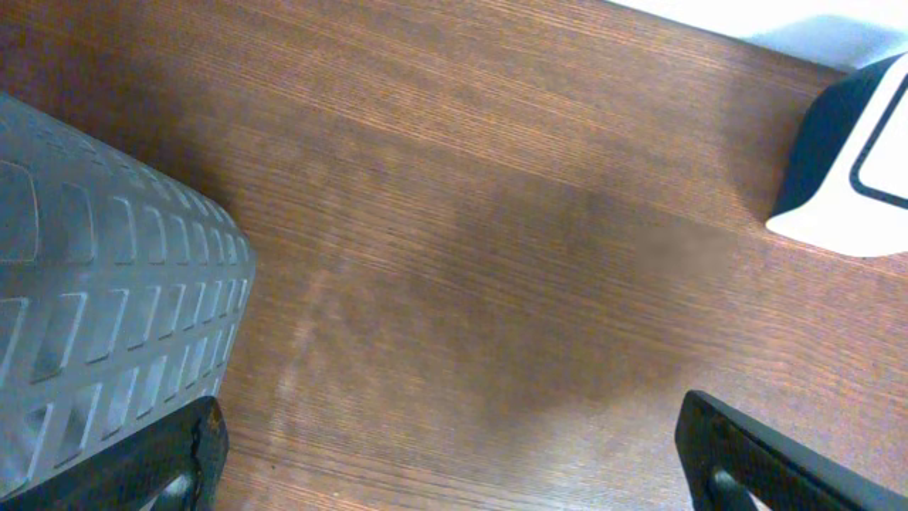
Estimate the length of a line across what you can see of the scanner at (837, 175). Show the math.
Real size: about 12.7 cm
Endpoints: (837, 84), (837, 253)
Size in pixels = 253 - 84 = 169 px
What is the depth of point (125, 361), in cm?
18.2
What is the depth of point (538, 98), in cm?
36.3
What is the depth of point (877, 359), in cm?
36.5
